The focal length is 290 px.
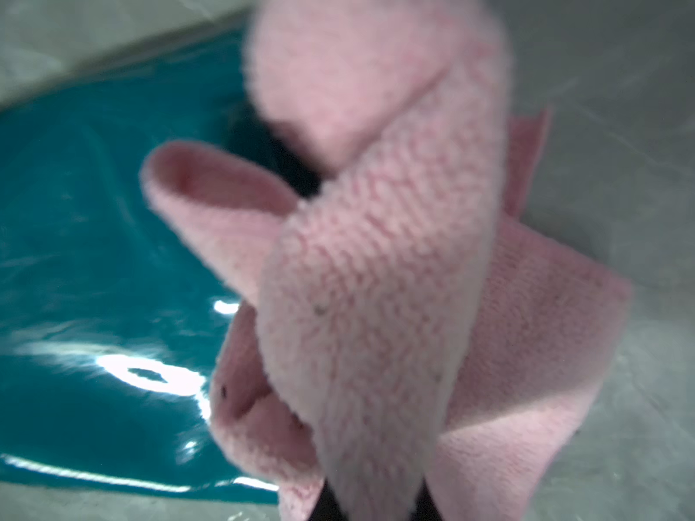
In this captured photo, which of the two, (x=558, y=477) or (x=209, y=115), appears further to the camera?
(x=558, y=477)

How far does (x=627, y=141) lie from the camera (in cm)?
8.4

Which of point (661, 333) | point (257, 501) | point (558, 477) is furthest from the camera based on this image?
point (257, 501)

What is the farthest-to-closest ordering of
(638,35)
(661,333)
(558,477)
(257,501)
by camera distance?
(257,501) → (558,477) → (661,333) → (638,35)

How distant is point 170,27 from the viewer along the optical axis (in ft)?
0.324

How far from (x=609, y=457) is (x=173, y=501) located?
0.219 m

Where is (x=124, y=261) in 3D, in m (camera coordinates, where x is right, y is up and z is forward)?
(-0.077, 0.000, 0.106)

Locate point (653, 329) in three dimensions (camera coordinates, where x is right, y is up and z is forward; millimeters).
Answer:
(109, -23, 98)

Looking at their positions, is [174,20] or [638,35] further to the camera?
[174,20]

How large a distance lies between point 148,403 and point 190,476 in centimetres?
4.2

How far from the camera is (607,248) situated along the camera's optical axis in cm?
9.4

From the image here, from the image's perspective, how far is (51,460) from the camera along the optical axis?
139 mm

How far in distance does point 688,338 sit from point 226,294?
0.162 meters

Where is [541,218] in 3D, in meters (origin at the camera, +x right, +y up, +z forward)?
(0.066, 0.013, 0.096)

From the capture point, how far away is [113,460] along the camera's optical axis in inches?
5.51

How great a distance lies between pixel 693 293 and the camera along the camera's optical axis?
0.092m

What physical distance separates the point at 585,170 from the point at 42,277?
7.49 inches

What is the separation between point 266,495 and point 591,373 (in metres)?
0.149

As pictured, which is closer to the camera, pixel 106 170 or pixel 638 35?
pixel 638 35

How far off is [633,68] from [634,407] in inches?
4.41

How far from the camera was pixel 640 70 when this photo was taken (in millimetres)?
79

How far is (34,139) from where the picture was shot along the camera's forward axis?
0.337 feet

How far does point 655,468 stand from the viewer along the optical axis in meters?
0.112
